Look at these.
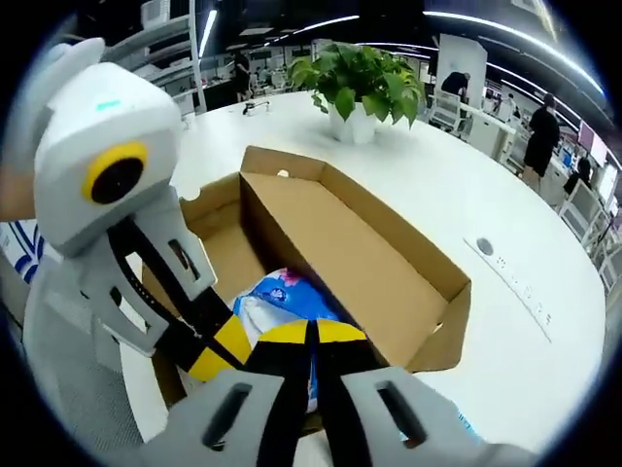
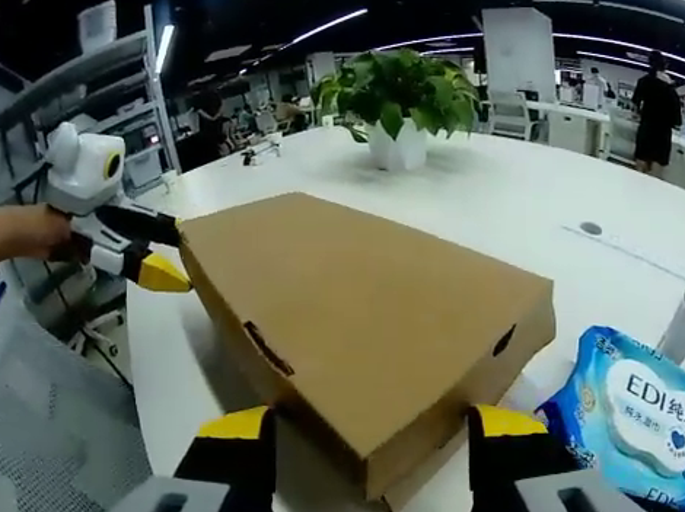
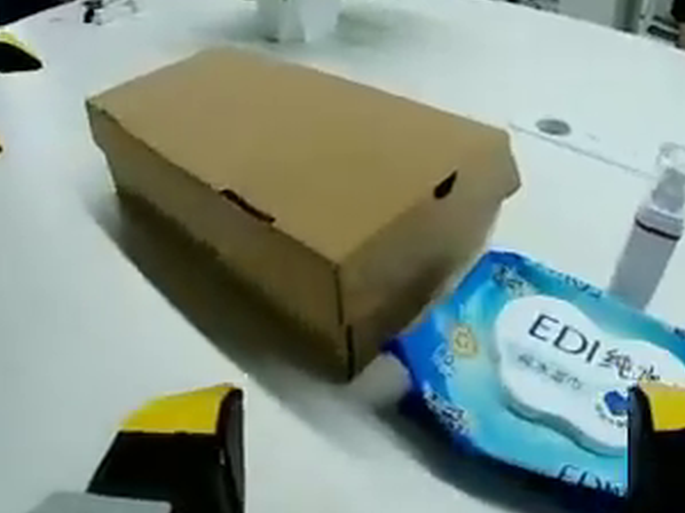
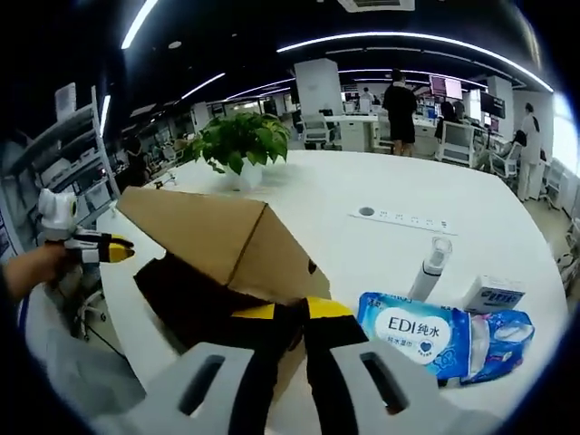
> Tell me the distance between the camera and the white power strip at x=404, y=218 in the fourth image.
16.2 inches
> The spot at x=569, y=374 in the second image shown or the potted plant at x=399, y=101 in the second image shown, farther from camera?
the potted plant at x=399, y=101 in the second image shown
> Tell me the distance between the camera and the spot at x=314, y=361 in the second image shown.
4.0 inches
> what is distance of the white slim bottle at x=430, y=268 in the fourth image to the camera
7.2 inches
